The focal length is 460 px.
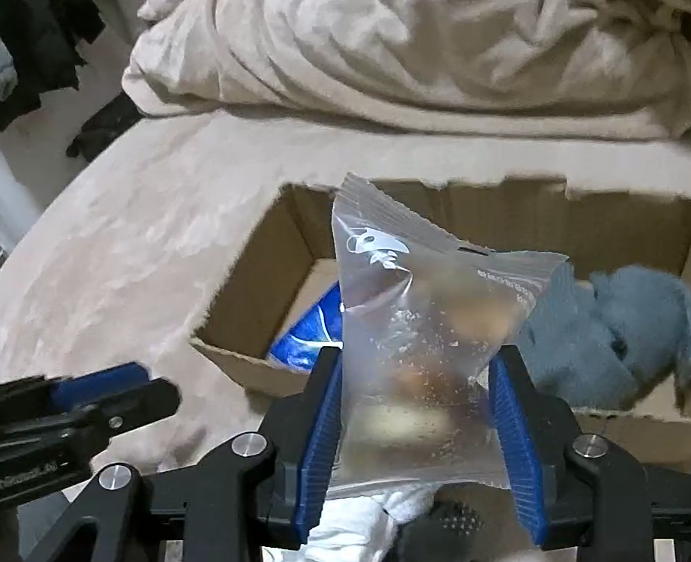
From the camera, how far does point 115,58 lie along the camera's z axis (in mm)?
1603

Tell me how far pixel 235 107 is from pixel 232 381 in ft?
1.563

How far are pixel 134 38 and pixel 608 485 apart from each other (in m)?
1.910

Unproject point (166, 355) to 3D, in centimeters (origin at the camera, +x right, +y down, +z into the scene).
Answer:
(-14.0, 5.9, 33.8)

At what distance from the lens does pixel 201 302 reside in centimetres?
36.4

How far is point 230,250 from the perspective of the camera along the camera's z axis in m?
0.398

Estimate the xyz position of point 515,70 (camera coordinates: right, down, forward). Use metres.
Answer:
(0.138, -0.175, 0.335)

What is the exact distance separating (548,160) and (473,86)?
0.320 ft

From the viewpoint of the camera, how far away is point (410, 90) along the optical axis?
1.337ft

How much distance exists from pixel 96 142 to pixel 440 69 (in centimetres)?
161.3

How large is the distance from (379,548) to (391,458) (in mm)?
64

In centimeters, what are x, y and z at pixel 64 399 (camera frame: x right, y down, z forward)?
(-15.1, 6.5, 20.9)

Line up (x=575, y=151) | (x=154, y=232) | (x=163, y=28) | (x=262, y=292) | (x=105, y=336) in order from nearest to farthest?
(x=262, y=292)
(x=575, y=151)
(x=105, y=336)
(x=154, y=232)
(x=163, y=28)

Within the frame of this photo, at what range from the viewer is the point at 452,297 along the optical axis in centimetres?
12.4

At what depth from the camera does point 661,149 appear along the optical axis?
0.980 feet

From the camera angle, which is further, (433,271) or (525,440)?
(433,271)

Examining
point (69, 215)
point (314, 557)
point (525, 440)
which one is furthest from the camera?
point (69, 215)

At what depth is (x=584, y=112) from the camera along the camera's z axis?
33.9 cm

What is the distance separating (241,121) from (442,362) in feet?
1.830

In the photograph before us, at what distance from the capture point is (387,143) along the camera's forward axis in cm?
43.0

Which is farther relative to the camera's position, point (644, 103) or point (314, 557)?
point (644, 103)

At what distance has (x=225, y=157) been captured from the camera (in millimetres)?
538
